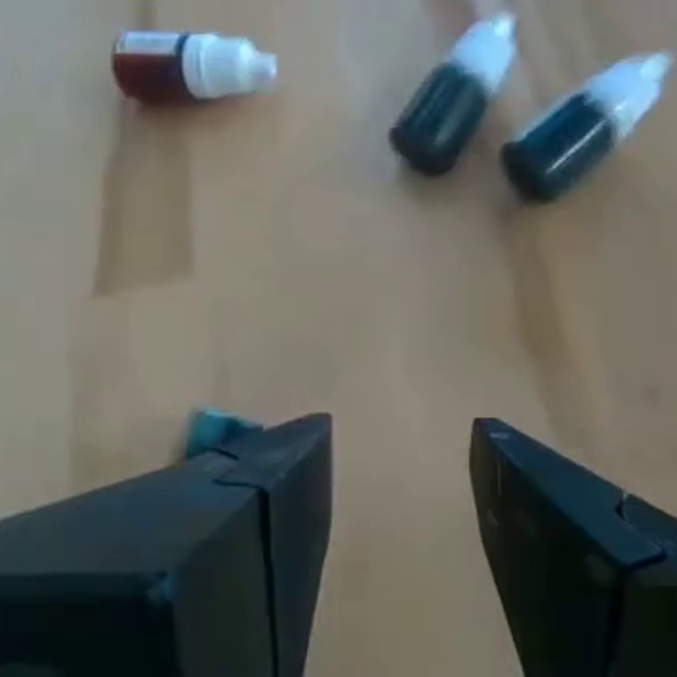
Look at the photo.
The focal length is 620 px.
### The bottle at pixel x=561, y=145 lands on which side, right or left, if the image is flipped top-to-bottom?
right

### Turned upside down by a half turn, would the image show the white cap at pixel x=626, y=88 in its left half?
yes

